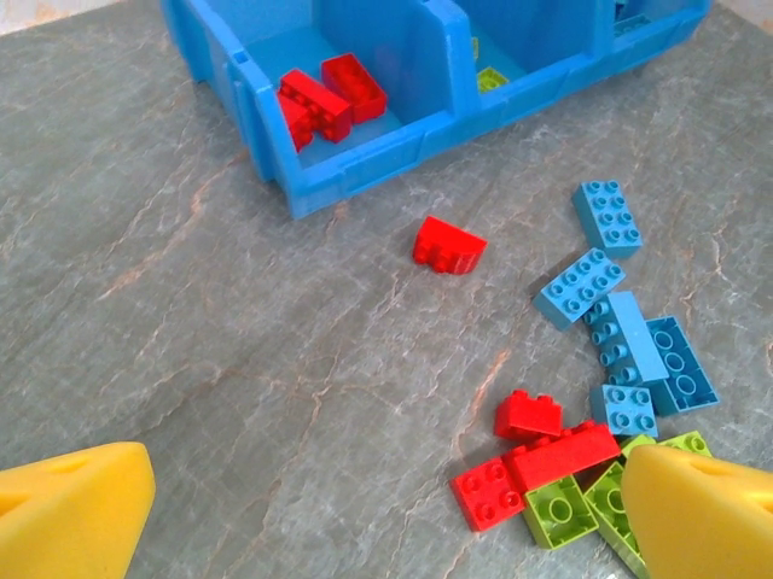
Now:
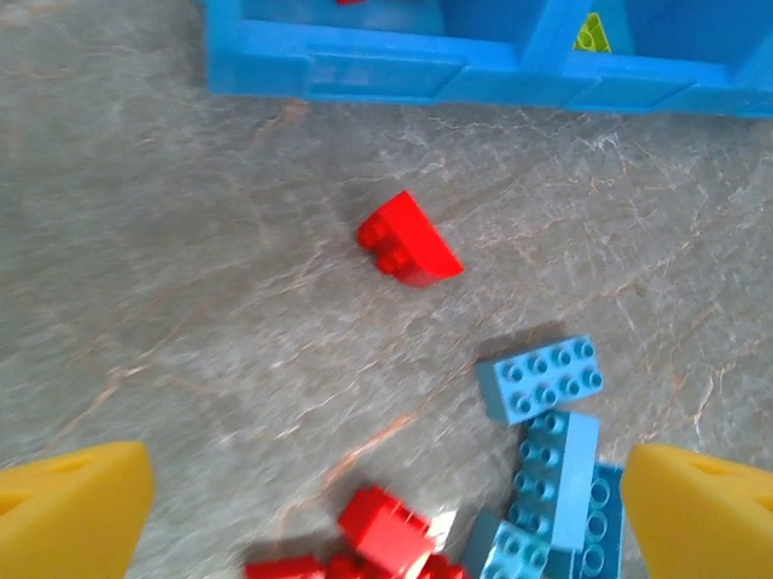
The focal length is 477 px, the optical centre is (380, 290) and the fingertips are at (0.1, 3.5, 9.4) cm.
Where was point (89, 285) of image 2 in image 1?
[279, 353]
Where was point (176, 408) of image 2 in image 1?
[359, 402]
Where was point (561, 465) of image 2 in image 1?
[620, 329]
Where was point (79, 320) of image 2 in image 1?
[282, 374]
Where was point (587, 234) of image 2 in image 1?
[561, 192]
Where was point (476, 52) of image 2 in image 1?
[427, 123]
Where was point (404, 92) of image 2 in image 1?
[398, 166]
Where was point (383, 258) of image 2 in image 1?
[436, 263]
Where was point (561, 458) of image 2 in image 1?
[618, 325]
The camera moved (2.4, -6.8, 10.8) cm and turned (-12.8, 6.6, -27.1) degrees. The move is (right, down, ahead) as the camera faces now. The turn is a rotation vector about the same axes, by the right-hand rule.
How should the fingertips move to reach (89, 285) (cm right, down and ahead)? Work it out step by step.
Match in image 1: (279, 353)
Lens distortion: small
Corrected for the turn = (279, 353) rotated by (12.8, -6.6, 27.1) degrees = (228, 182)
Disparity in x = 228 - 89 = 139 px
Pixels from centre = 228 - 380 = -152 px
Depth = (focal length * move right - pixels from centre * move ahead) / disparity = (477 * 2.4 - (-152) * 10.8) / 139 = (1144.8 - (-1641.6)) / 139 = 2786.4 / 139 = 20.0 cm
Right of the camera = (x - centre x) * depth / focal length = (89 - 380) * 20.0 / 477 = -12.2 cm
Down from the camera = (y - centre y) * depth / focal length = (285 - 290) * 20.0 / 477 = -0.2 cm
Offset = (right, down, depth) - fingertips = (-12.2, -0.2, 20.0) - (0.1, 3.5, 9.4) = (-12.3, -3.7, 10.6) cm
Would closing now pinch that exact spot? no
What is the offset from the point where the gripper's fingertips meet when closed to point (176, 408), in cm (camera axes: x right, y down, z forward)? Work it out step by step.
Match in image 1: (359, 402)
Lens distortion: small
Corrected for the turn = (359, 402) rotated by (12.8, -6.6, 27.1) degrees = (282, 264)
Disparity in y = 264 - 408 = -144 px
Pixels from centre = 264 - 290 = -26 px
Depth = (focal length * move down - pixels from centre * move ahead) / disparity = (477 * (-6.8) - (-26) * 10.8) / (-144) = (-3243.6 - (-280.8)) / (-144) = -2962.8 / (-144) = 20.6 cm
Right of the camera = (x - centre x) * depth / focal length = (176 - 380) * 20.6 / 477 = -8.8 cm
Down from the camera = (y - centre y) * depth / focal length = (408 - 290) * 20.6 / 477 = 5.1 cm
Offset = (right, down, depth) - fingertips = (-8.8, 5.1, 20.6) - (0.1, 3.5, 9.4) = (-8.9, 1.6, 11.2) cm
Would closing now pinch that exact spot? no
